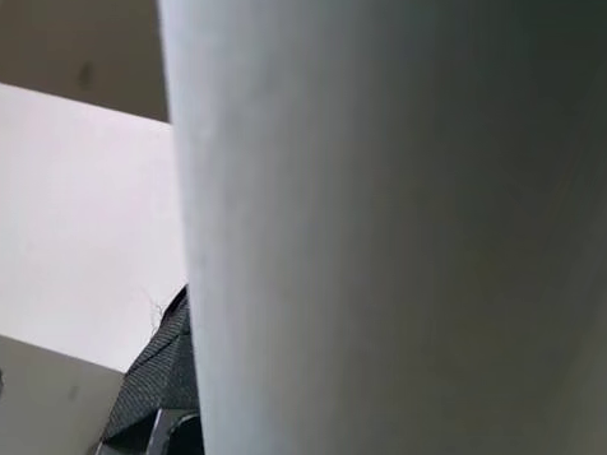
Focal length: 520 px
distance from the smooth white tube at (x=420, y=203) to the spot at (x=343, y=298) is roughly 11 mm
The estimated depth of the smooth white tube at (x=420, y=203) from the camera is 39 mm.
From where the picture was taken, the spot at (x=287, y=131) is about 40 mm away.
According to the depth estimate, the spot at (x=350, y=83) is 37 mm from the camera.
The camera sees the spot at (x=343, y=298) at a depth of 44 mm.
